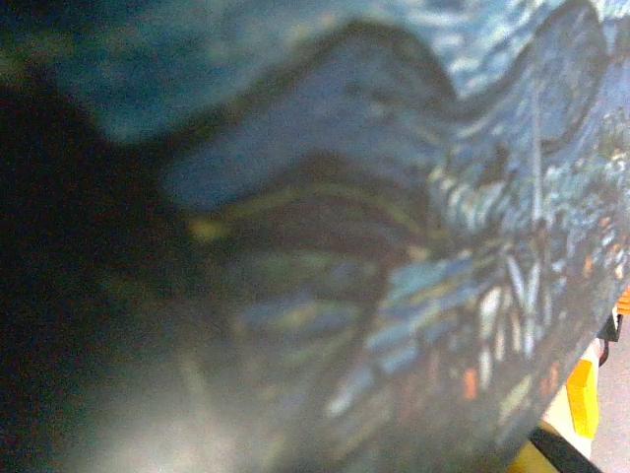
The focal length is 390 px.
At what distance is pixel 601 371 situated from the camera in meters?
0.51

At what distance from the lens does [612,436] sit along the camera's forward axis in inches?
19.50
